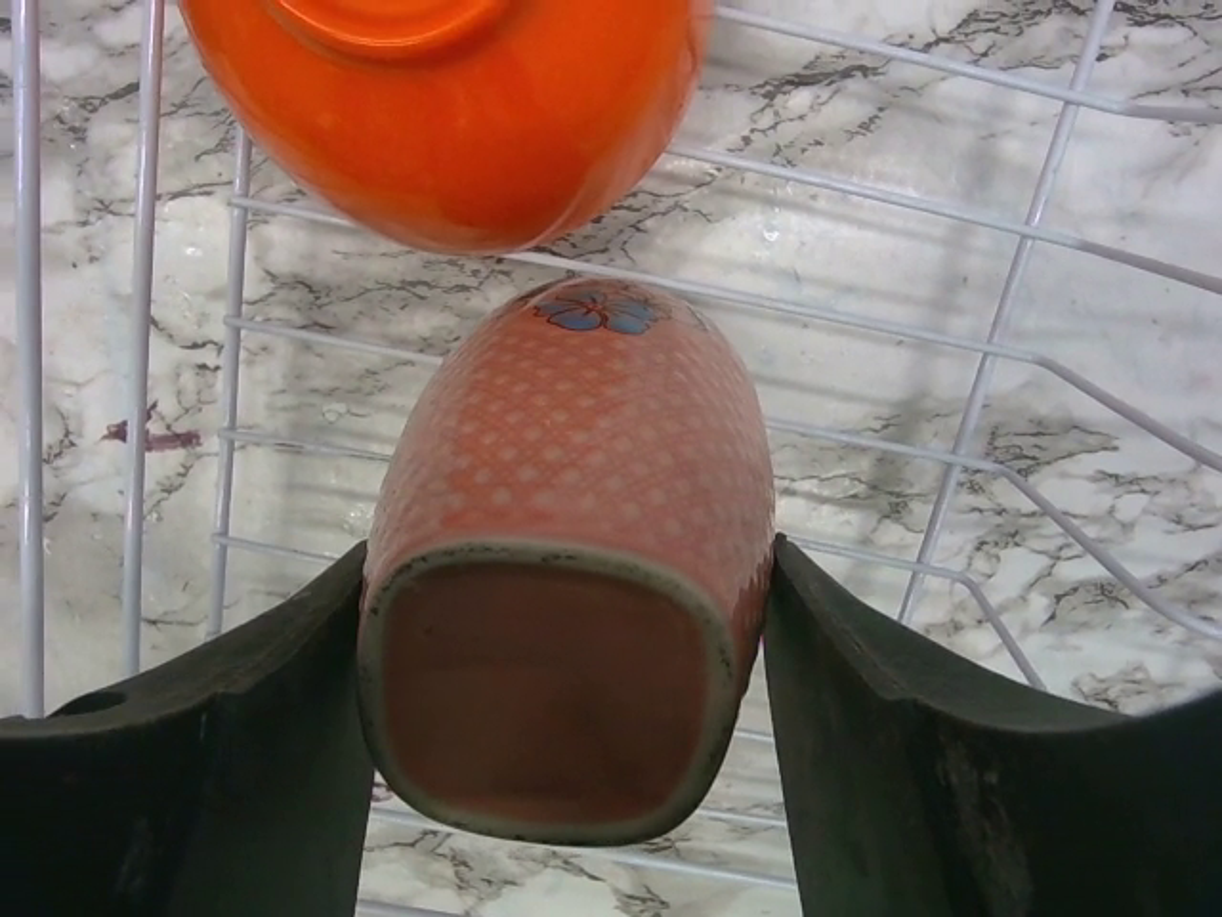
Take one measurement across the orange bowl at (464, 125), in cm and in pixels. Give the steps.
True size ≈ 8.6 cm
Edge pixels: (245, 127), (674, 127)
Apparent size = 674 - 245 = 429 px
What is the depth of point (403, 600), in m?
0.10
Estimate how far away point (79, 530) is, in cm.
22.7
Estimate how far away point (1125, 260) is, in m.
0.21
